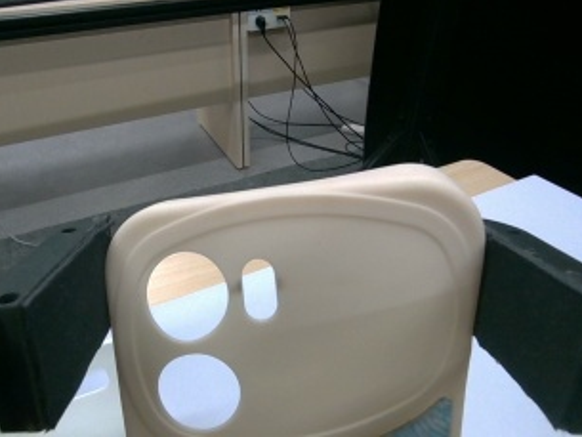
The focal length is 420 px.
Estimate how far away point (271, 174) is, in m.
1.801
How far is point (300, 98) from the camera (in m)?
2.386
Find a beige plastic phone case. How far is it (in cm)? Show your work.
Location: (367, 237)
Edge pixels: (109, 300), (476, 300)
Size in pixels = 476 - 109 = 367 px
Actual size ~ 7.7 cm
Distance = focal length * actual size / size in pixels = 420 * 7.7 / 367 = 8.8 cm
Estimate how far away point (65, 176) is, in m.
1.867
